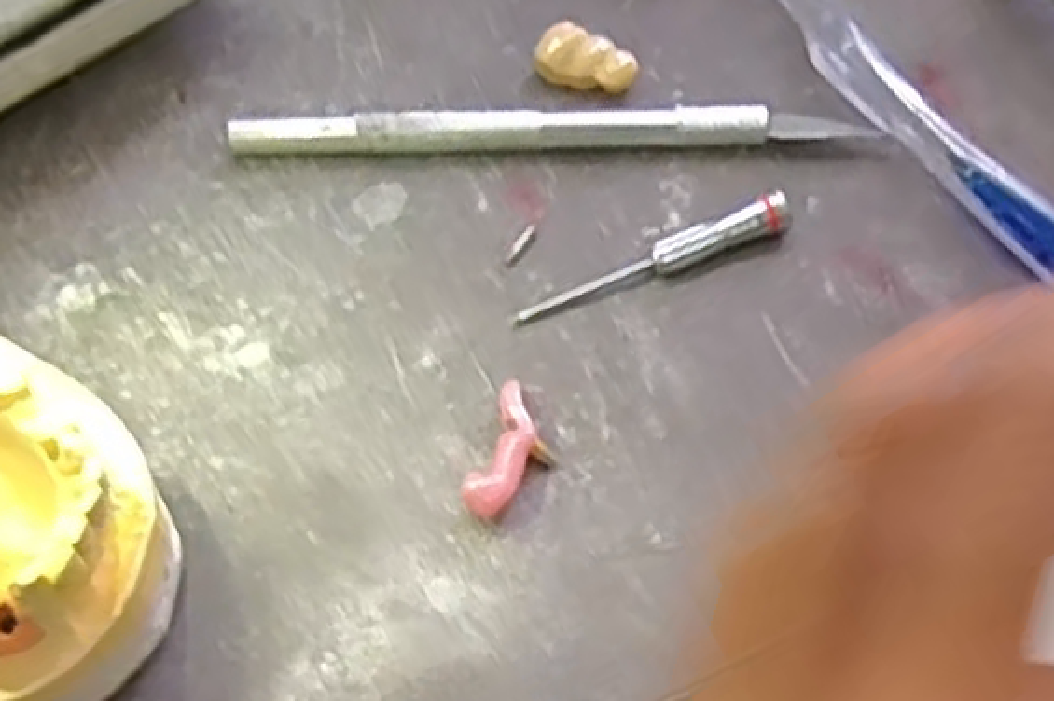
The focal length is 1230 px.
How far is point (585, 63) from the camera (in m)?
0.268
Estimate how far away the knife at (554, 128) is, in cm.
26.4
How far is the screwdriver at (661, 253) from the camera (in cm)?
25.1
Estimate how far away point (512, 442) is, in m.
0.231
